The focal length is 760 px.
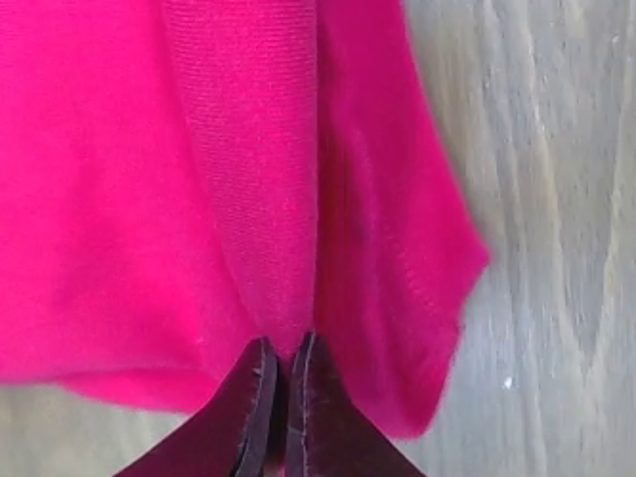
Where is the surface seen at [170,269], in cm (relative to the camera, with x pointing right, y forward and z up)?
(-3.5, 17.9, -0.8)

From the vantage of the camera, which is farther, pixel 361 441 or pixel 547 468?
pixel 547 468

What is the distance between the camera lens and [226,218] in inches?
6.07

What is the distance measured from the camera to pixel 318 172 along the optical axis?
162 millimetres

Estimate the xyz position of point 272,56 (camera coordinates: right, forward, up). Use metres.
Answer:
(-0.009, 0.145, 0.035)

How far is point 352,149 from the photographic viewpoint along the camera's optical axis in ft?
0.53

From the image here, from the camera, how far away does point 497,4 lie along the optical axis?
0.16 m

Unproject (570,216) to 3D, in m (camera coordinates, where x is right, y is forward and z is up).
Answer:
(0.058, 0.173, 0.005)

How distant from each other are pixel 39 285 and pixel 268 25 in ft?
0.29

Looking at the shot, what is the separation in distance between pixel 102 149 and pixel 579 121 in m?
0.11

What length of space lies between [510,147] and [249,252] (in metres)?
0.06

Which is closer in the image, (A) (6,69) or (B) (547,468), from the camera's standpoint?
(A) (6,69)

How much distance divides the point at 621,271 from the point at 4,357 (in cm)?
15.3

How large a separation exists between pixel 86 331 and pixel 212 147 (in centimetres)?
6.5

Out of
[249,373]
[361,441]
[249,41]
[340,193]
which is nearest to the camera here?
[361,441]

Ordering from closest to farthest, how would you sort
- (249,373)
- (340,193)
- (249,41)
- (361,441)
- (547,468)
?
(361,441) < (249,373) < (249,41) < (340,193) < (547,468)

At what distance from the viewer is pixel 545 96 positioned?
0.17m

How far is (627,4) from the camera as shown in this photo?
6.30 inches

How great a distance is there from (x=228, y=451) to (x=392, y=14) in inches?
4.11

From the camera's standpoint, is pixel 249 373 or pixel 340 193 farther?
pixel 340 193

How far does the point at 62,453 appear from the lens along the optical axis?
0.666 ft

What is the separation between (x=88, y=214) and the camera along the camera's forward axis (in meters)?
0.18

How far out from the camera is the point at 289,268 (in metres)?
0.15
